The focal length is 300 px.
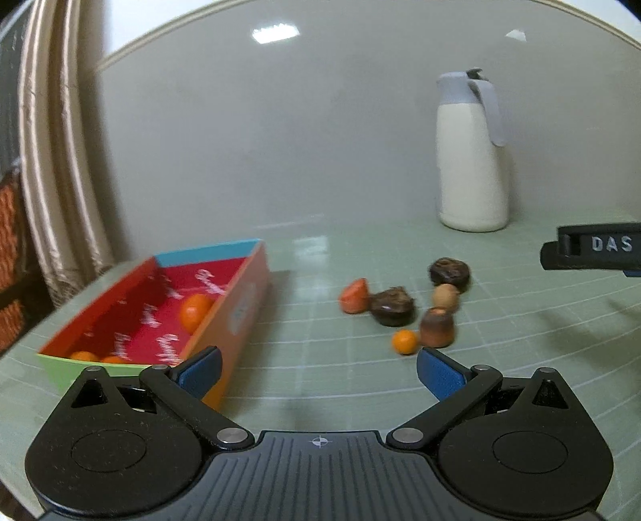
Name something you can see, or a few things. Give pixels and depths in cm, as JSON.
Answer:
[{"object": "small orange", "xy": [405, 341], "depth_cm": 21.8}, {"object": "colourful open box", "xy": [244, 301], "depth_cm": 27.3}]

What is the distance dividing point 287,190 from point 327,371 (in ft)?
1.46

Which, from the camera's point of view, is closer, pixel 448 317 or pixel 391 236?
pixel 448 317

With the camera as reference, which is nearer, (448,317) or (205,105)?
(448,317)

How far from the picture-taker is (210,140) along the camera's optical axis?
0.56m

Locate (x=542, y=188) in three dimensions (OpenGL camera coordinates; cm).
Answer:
(49.3, 19.5, -51.0)

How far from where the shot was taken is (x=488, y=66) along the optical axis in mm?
429

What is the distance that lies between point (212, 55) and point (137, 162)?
0.31 metres

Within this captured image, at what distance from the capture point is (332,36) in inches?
17.69

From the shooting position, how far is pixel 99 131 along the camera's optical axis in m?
0.56

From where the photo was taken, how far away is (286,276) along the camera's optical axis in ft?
1.31

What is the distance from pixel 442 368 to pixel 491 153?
0.42 m

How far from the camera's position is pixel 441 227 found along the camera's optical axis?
49.9 cm

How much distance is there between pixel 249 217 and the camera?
0.62 m

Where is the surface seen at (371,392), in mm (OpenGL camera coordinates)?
(35, -80, -194)

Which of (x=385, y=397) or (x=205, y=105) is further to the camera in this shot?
(x=205, y=105)

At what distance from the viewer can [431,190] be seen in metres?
0.55

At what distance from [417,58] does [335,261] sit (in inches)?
17.24
